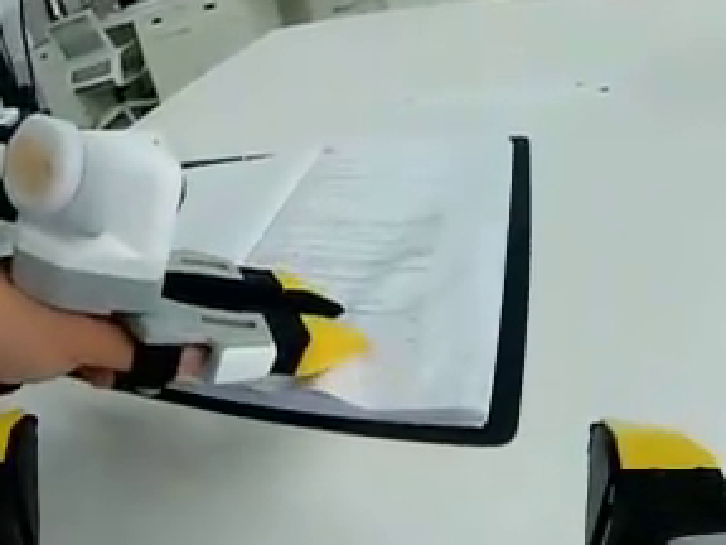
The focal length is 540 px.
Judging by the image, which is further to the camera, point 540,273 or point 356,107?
point 356,107

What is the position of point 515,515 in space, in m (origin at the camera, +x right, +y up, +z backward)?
(0.068, -0.108, -0.211)

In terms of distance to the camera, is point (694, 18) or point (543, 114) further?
point (694, 18)

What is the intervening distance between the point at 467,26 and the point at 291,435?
79.6 centimetres

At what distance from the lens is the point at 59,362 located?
196 millimetres

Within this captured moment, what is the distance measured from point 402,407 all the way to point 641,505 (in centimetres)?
15.7

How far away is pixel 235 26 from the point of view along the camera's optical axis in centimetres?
247.6

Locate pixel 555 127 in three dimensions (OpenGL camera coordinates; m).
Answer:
(0.189, 0.134, -0.478)

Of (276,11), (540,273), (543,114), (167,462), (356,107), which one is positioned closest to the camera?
(167,462)

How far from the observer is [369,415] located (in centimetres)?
26.8

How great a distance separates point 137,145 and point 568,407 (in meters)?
0.230

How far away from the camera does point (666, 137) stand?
0.419 m

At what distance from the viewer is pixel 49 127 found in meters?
0.161

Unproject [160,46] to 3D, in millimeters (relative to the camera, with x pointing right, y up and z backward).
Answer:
(-1123, 1246, -2619)

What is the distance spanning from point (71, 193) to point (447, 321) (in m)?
0.206

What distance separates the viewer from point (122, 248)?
0.189 meters

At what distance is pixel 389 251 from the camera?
36.2 centimetres

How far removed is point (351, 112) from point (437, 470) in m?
0.475

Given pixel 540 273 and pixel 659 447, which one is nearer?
pixel 659 447

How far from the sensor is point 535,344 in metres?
0.285

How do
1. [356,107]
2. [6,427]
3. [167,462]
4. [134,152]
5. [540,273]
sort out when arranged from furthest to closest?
[356,107]
[540,273]
[167,462]
[134,152]
[6,427]

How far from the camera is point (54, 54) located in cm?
284.3

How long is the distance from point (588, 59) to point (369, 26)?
1.720 feet
